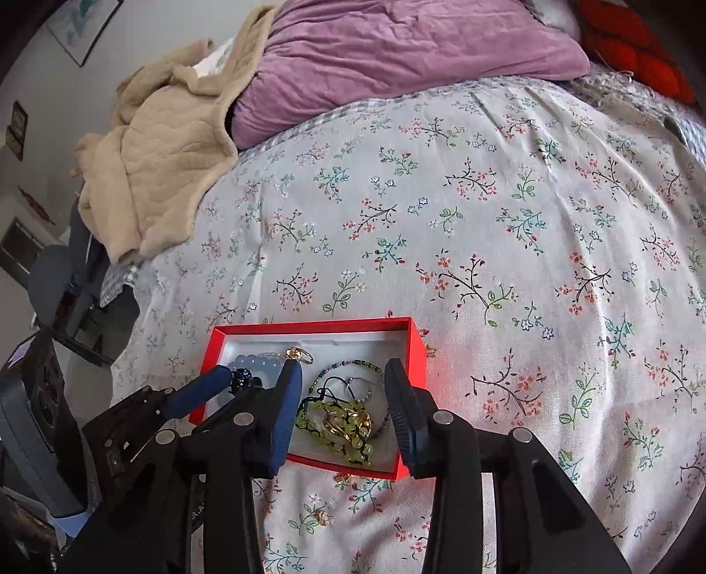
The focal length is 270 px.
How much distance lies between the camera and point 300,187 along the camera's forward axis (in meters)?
0.33

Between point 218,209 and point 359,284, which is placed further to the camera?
point 218,209

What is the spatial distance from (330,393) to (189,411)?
0.355 ft

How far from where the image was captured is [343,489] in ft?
0.54

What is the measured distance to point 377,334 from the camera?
0.17 m

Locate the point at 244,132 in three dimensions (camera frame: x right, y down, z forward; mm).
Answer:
(-231, -380, 507)

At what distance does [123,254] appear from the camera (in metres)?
0.58

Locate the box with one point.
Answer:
(417,353)

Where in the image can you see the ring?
(300, 353)

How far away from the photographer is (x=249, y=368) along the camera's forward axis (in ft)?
0.68

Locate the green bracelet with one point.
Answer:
[357, 446]

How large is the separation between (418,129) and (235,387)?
336mm

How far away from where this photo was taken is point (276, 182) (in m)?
0.34

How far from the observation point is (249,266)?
13.38 inches

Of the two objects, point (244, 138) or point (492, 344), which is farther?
point (244, 138)

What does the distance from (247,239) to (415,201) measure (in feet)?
0.77

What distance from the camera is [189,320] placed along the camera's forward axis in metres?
0.34

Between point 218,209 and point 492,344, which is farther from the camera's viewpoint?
point 218,209

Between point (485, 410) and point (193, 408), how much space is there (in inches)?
8.16

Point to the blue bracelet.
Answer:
(256, 364)

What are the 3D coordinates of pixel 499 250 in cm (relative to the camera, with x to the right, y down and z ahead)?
(12.7, -3.9, 19.6)
